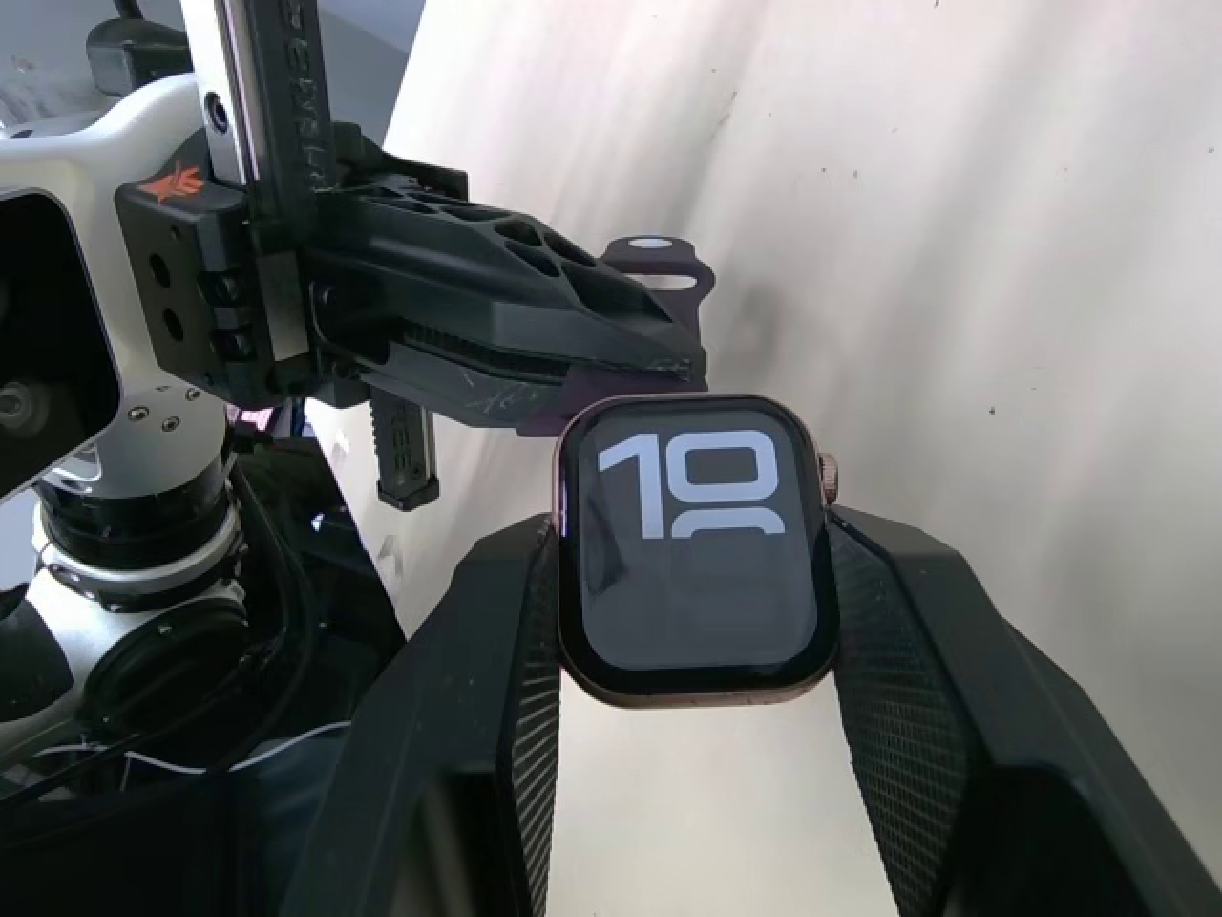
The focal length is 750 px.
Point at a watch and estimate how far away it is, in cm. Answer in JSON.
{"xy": [695, 549], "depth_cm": 9.5}
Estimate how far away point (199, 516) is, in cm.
27.1
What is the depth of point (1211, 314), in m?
0.10
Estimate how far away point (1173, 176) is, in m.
0.11
